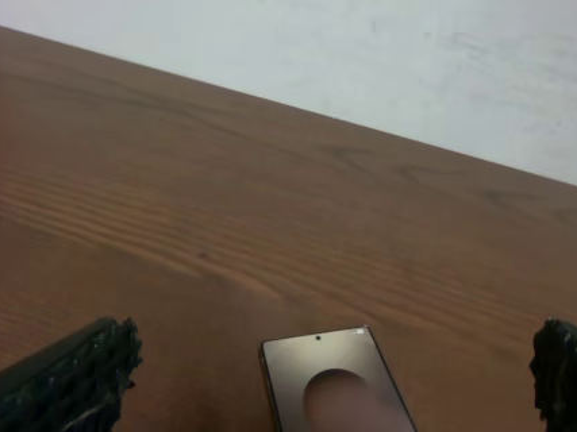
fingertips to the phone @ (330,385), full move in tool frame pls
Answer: 0.1 in left, 5.8 in down, 4.4 in forward
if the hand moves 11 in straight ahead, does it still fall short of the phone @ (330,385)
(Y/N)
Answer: N
